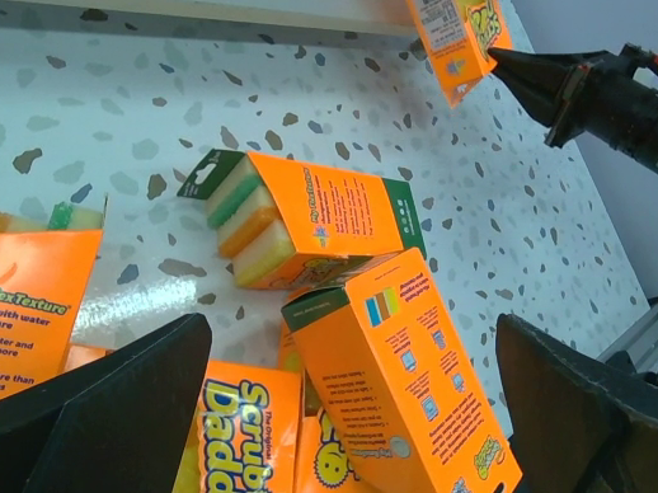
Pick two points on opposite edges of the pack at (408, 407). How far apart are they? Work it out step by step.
True size ≈ 9.2 cm
Edge pixels: (341, 438), (477, 376)
Size in the image = √((477 − 341)² + (438 − 376)²) = 149 px
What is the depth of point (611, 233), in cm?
76.1
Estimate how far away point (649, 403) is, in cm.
8.0
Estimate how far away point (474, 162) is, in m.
0.590
